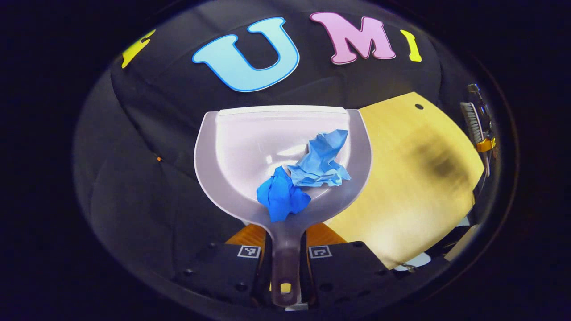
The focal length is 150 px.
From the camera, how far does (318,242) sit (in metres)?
0.08

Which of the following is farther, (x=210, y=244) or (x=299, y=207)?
(x=299, y=207)

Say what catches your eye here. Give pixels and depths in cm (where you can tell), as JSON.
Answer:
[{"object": "pale grey plastic dustpan", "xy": [232, 147], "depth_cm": 14.1}, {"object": "yellow wood-grain desktop", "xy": [415, 178]}]

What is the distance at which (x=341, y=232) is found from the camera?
0.917ft

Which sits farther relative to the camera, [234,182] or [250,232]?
[234,182]

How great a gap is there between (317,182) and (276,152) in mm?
53

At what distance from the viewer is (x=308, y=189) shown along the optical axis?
140 millimetres

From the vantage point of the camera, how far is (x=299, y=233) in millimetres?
105

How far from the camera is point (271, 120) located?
138 millimetres

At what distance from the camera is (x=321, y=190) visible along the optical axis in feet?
0.46

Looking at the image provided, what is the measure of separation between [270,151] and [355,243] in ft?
0.39

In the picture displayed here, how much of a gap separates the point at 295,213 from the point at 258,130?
0.324ft

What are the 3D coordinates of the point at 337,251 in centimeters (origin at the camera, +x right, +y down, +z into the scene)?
(3.0, 5.9, 6.4)

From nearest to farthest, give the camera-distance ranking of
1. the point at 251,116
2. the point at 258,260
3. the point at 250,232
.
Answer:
1. the point at 258,260
2. the point at 250,232
3. the point at 251,116

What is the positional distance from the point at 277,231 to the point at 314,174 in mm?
69

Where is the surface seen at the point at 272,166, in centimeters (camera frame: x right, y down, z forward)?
(-1.3, 0.4, 14.3)

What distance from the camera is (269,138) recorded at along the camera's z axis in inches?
5.58

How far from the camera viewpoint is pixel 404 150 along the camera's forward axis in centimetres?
31.3
